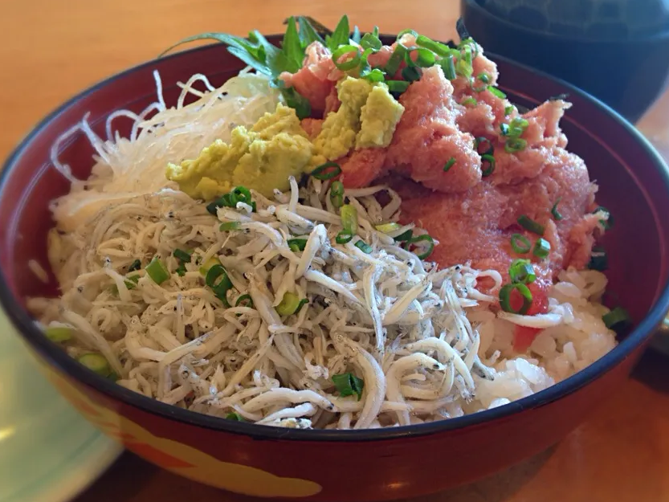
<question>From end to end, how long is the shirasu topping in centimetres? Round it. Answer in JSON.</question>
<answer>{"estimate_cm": 11}</answer>
